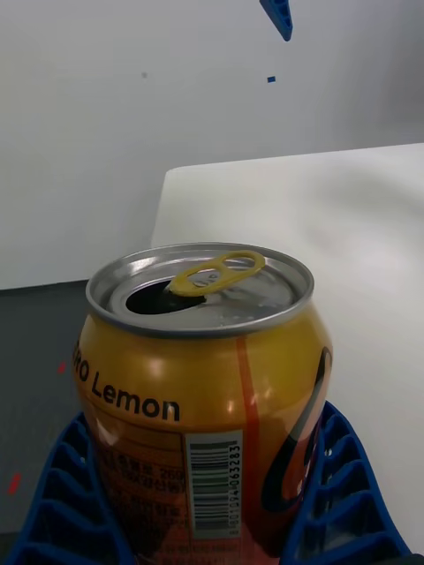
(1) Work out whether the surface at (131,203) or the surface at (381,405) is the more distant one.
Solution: The surface at (131,203).
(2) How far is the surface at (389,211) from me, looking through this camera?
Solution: 45 cm.
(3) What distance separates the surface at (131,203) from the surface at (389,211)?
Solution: 139 cm.
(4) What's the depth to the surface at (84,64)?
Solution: 133 cm.
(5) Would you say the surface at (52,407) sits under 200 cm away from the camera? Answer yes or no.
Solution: Yes.
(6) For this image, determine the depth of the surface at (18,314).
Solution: 166 cm.
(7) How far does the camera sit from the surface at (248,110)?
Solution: 146 cm.
